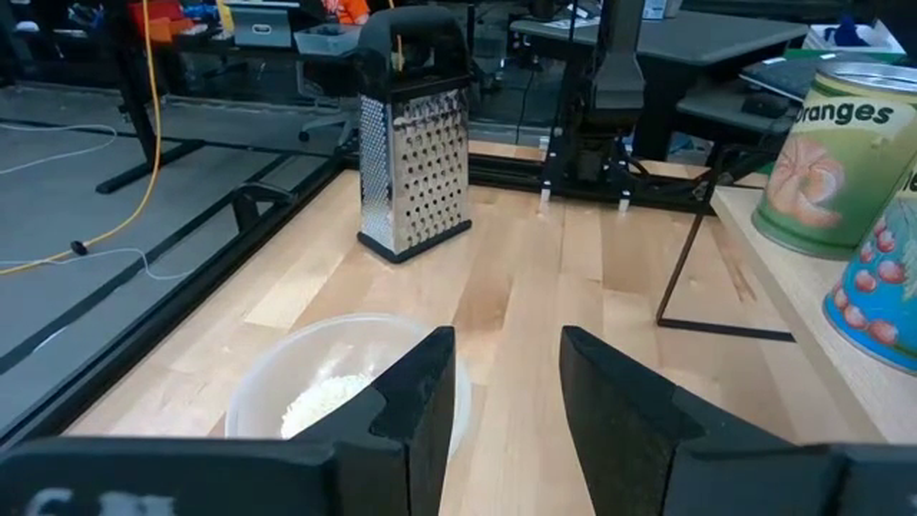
Horizontally, the grater is offset from the gripper to the left.
Pointing the fingers straight at the can at (848, 152) calls for a shift of 20cm to the right and 3cm up.
The TCP, moving up or down in the tool frame to center on the grater, needs to go 5cm up.
Ignoring sideways offset, the grater is ahead of the fingertips along the tool axis by 37cm.
